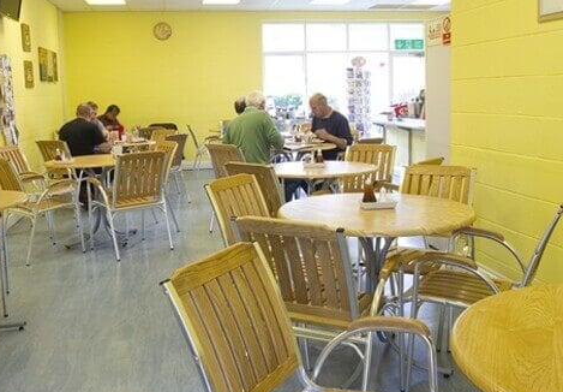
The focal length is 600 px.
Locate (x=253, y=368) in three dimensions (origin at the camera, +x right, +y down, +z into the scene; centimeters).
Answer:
(-7, 44, 153)

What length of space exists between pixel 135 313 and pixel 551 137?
2627 millimetres

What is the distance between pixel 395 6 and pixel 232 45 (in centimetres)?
316

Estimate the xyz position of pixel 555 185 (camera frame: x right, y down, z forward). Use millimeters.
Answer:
(1492, -56, 3229)

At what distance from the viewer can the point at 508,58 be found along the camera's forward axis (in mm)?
3572

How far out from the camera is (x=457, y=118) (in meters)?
4.23

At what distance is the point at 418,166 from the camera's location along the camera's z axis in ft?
11.3

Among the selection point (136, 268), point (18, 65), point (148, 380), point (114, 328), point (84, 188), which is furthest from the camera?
point (18, 65)

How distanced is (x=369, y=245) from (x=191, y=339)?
1633 mm

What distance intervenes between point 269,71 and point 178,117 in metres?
1.99

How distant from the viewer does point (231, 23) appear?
1109cm

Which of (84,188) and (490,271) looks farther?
(84,188)

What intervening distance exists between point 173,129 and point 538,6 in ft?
24.7

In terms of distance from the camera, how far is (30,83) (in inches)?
314

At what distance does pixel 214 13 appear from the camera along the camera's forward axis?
11.0m

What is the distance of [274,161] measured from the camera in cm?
688

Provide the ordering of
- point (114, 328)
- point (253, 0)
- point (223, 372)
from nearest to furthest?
point (223, 372), point (114, 328), point (253, 0)

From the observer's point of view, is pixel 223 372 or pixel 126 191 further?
pixel 126 191

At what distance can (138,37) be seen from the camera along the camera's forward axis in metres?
10.8

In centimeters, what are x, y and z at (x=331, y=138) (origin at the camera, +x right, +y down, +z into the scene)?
(53, -60, 621)

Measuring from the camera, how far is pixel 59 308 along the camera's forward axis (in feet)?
12.5

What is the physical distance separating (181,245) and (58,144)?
1761mm

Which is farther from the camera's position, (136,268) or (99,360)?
(136,268)
